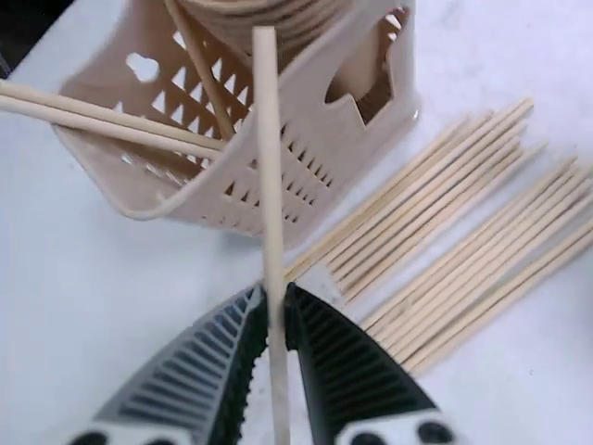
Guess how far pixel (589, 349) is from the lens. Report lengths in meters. The depth is 0.241 meters.
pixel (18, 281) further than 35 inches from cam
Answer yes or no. no
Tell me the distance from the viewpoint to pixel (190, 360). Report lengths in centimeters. Somewhere near 9.3 centimeters.
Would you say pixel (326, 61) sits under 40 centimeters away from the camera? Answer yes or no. yes
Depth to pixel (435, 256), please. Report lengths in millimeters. The depth is 275 millimeters.
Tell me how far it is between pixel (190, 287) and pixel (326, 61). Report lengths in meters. Best guess: 0.223 meters.
